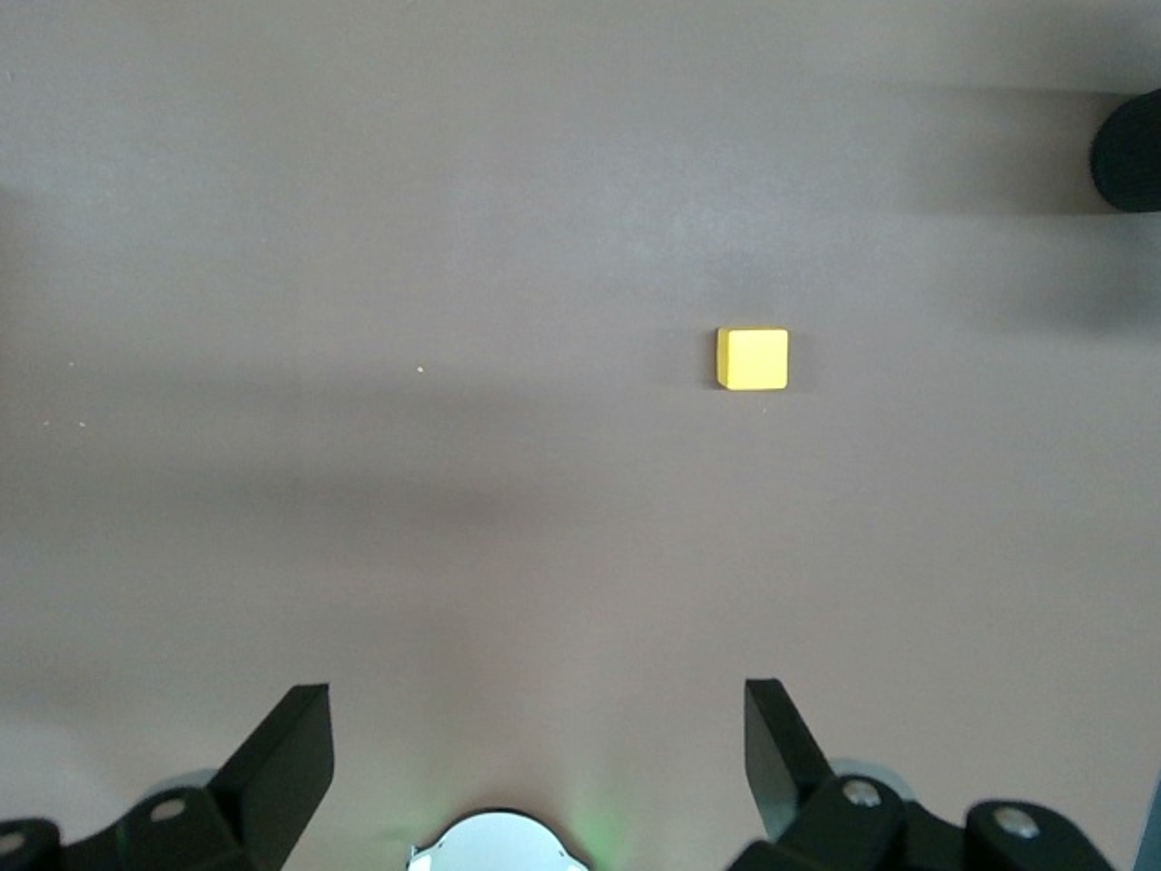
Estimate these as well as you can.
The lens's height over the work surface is 63.3 centimeters.
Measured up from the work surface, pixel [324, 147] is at 0.0 centimeters.
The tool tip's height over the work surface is 48.5 centimeters.
